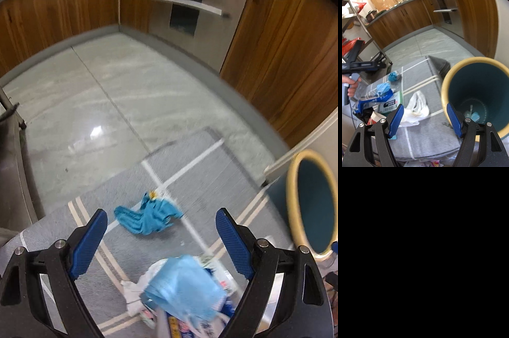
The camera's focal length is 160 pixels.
farther of the spot at 100,155 and the grey mat at 189,182: the spot at 100,155
the light blue face mask at 184,286–the grey mat at 189,182 distance: 149 millimetres
the tiled floor at 85,104 distance from viewpoint: 571 millimetres
the crumpled blue cloth at 148,218 distance to camera: 176 millimetres
